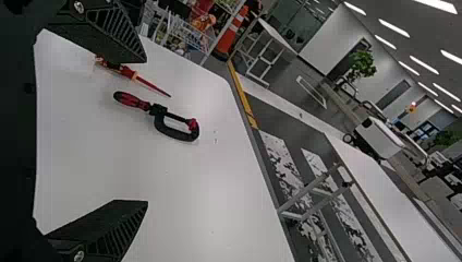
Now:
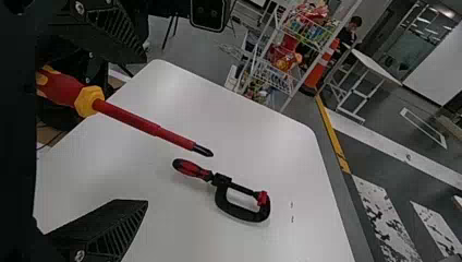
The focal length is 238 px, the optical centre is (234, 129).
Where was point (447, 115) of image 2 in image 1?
[328, 82]
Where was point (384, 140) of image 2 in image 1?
[283, 102]
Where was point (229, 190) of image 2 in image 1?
[165, 118]
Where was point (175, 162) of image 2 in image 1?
[116, 94]
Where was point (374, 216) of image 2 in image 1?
[275, 161]
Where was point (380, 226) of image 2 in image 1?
[279, 168]
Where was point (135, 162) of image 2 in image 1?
[75, 93]
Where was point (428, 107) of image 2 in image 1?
[316, 76]
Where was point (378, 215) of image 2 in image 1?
[278, 160]
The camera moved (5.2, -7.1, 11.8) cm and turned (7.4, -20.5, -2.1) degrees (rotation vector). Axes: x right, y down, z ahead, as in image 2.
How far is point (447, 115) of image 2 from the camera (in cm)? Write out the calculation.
Same point in image 1: (328, 82)
Lens distortion: small
With the camera's turn undone = (328, 82) rotated by (-7.4, 20.5, 2.1) degrees = (447, 112)
Disparity in y = 112 - 115 = -3 px, too small to triangulate
Depth ~ 631.8 cm
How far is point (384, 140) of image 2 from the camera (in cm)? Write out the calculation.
Same point in image 1: (283, 102)
Lens distortion: small
With the camera's turn undone = (283, 102) rotated by (-7.4, 20.5, 2.1) degrees = (383, 135)
Disparity in y = 135 - 140 = -5 px, too small to triangulate
Depth ~ 334.0 cm
